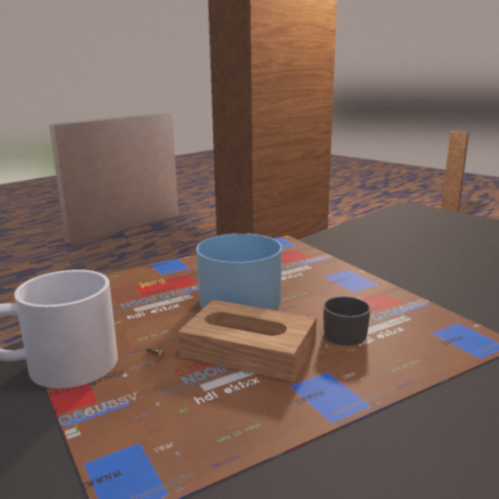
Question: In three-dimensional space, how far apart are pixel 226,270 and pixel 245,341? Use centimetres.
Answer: 10

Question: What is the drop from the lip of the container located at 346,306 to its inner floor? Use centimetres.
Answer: 3

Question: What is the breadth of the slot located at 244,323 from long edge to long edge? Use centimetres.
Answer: 3

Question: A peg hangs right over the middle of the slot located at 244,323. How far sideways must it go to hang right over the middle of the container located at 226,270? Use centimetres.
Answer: 11

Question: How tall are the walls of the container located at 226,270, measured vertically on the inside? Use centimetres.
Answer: 7

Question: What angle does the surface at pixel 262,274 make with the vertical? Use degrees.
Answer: 0

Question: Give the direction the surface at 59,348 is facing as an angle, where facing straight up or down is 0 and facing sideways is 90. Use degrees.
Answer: 90

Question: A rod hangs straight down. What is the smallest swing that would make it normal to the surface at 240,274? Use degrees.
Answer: 90

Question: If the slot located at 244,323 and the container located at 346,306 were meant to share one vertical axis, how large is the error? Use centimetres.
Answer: 11

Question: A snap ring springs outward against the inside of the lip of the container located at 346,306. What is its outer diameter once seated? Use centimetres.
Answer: 4

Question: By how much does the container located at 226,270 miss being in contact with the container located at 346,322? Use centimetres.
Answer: 6

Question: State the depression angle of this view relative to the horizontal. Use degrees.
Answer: 20

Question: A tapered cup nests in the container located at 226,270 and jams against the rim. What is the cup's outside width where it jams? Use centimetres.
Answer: 9

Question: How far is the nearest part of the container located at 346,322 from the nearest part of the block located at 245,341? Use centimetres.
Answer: 1

